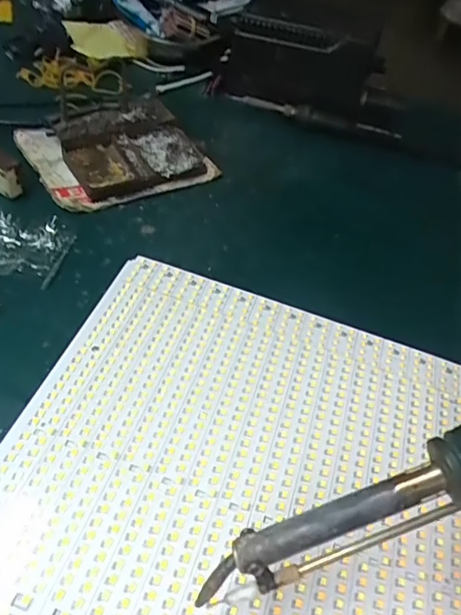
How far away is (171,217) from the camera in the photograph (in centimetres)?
42.4

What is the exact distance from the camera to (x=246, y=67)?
0.537 meters

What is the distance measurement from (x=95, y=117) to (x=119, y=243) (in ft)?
0.455

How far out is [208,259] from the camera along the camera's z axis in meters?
0.400

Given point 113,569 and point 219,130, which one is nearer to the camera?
point 113,569

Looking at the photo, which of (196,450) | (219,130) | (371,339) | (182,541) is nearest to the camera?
(182,541)

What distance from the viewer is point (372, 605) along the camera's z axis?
235mm

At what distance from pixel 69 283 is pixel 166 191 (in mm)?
130

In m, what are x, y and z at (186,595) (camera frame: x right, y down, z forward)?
(-0.020, 0.128, 0.226)

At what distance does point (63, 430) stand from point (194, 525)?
0.085 meters

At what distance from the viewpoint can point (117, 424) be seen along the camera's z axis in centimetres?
27.6

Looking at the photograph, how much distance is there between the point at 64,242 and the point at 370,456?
26.0 centimetres

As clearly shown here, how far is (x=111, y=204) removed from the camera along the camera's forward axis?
421 mm

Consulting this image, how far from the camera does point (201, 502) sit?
0.835 feet

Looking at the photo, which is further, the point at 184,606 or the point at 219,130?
the point at 219,130

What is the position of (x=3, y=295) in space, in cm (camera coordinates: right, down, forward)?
(-15.1, -0.8, 34.1)

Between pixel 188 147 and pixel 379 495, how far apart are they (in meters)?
0.368

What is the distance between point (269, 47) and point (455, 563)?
18.92 inches

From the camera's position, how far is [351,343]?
0.339m

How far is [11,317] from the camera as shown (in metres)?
0.333

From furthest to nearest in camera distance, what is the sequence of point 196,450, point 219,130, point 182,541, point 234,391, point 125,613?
point 219,130, point 234,391, point 196,450, point 182,541, point 125,613

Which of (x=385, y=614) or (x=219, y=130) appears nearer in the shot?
(x=385, y=614)

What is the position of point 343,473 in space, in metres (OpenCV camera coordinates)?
(0.061, 0.090, 0.276)
